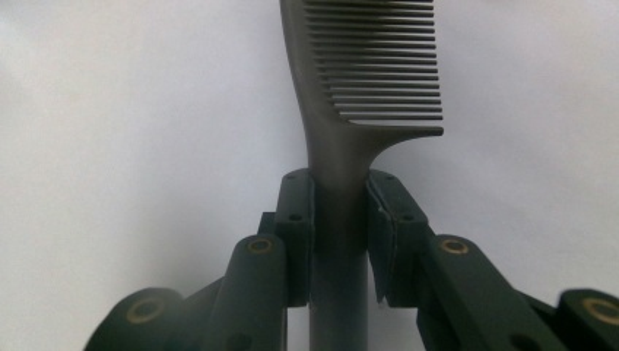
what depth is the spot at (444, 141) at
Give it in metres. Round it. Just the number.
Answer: 0.15
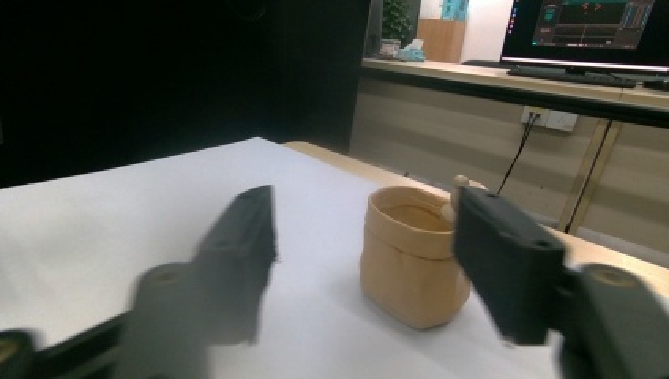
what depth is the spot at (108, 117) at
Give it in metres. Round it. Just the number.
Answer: 1.00
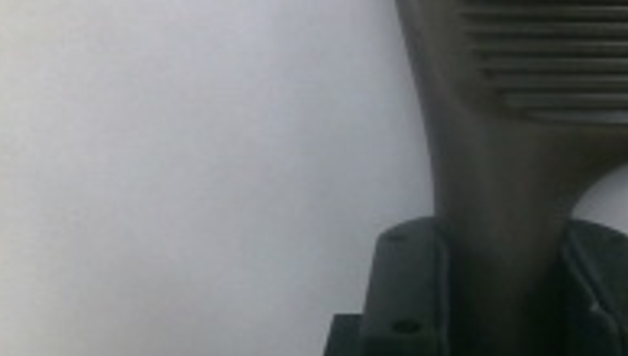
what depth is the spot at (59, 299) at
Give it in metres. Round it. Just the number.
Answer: 0.13
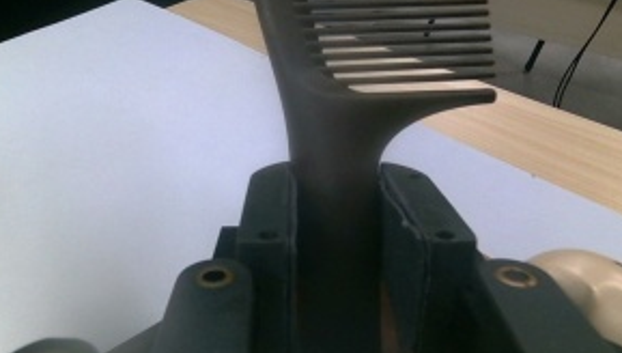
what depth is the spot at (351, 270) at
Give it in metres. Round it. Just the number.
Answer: 0.09
